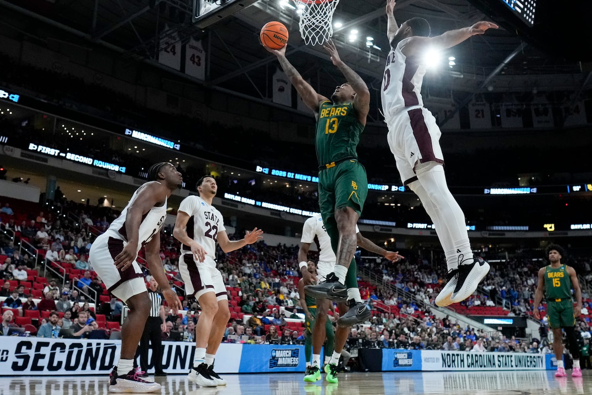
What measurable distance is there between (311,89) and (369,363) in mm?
9017

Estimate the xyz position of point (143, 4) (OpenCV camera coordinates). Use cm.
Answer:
(-762, -963, 2612)

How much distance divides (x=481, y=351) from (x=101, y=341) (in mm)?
13067

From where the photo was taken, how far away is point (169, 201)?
31.1 meters

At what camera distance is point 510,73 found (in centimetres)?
3216

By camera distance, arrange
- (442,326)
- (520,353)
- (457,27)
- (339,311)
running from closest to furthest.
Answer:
(339,311) → (520,353) → (442,326) → (457,27)

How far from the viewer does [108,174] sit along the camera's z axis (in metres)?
26.0

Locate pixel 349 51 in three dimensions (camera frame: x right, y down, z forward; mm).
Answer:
(2753, -7476, 26827)

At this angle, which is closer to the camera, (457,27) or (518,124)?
(457,27)

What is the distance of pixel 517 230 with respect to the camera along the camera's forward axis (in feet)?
122

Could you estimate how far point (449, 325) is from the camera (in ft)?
75.7

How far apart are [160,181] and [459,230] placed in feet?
9.01

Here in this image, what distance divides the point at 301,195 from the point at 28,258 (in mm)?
20321

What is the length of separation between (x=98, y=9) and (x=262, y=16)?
31.9 feet

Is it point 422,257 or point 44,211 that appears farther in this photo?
point 422,257

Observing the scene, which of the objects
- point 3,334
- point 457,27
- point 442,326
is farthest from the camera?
point 457,27

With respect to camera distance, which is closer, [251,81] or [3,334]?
[3,334]

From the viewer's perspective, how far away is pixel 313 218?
300 inches

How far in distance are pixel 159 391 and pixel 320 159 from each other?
97.6 inches

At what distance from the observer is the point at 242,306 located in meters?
17.3

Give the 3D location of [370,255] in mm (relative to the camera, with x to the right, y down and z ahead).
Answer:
(4913, 3779, 34552)

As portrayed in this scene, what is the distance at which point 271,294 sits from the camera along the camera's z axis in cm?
2047

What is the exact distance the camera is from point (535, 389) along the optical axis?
5.01 m
